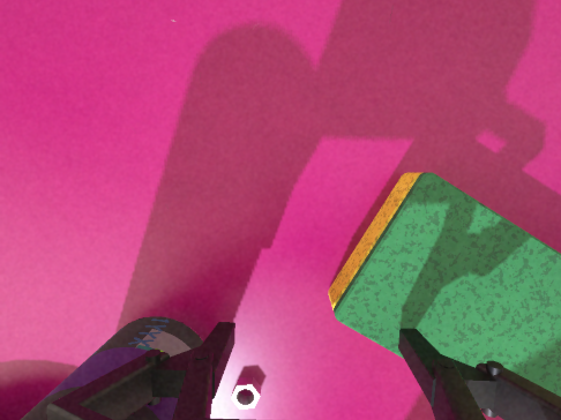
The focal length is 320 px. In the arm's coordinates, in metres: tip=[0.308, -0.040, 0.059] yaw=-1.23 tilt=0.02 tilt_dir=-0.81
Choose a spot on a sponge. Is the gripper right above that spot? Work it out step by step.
Sponge: pixel (468, 286)
Where the gripper would land: (311, 302)
Error right in the picture ≈ 0.062 m
Error up in the picture ≈ 0.020 m
Picture right, in the arm's axes = (cos(yaw), sin(yaw)) = (cos(-1.23), sin(-1.23)) = (0.334, -0.942)
Picture up, in the arm's axes = (-sin(yaw), cos(yaw)) = (0.942, 0.334)
Move = error right × picture right + error up × picture up = 0.062 × (0.334, -0.942) + 0.020 × (0.942, 0.334) = (0.040, -0.052) m
New position = tip + move = (0.308, -0.040) + (0.040, -0.052) = (0.348, -0.092) m
Length of the move = √(0.040² + (-0.052)²) = 0.066 m
Lined up (within 0.02 m)? 0.066 ≥ 0.02, so no
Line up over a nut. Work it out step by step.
Nut: pixel (242, 398)
Where the gripper would land: (311, 302)
Error right in the picture ≈ -0.033 m
Error up in the picture ≈ -0.051 m
Picture right, in the arm's axes = (cos(yaw), sin(yaw)) = (cos(-1.23), sin(-1.23)) = (0.334, -0.942)
Picture up, in the arm's axes = (-sin(yaw), cos(yaw)) = (0.942, 0.334)
Move = error right × picture right + error up × picture up = -0.033 × (0.334, -0.942) + (-0.051) × (0.942, 0.334) = (-0.059, 0.014) m
New position = tip + move = (0.308, -0.040) + (-0.059, 0.014) = (0.249, -0.026) m
Length of the move = √((-0.059)² + 0.014²) = 0.061 m
Lined up before moving (within 0.02 m)? 0.061 ≥ 0.02, so no
